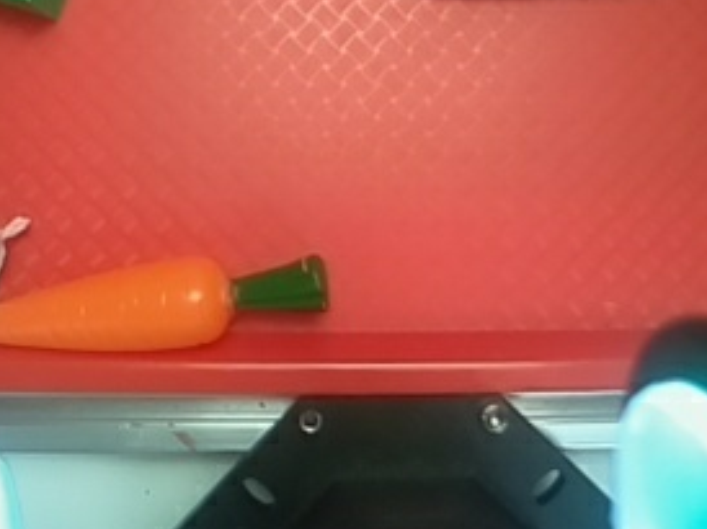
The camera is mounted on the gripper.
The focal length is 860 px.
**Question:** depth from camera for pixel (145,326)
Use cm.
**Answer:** 27.4

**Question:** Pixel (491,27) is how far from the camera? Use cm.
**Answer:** 29.2

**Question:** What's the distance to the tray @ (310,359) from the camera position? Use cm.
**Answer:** 28.5

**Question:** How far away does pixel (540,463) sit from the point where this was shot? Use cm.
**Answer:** 28.6

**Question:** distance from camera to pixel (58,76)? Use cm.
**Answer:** 28.6

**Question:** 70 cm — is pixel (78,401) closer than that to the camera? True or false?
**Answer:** True

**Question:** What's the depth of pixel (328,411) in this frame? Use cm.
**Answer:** 28.6

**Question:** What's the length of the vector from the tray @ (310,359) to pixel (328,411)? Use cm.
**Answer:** 1.8

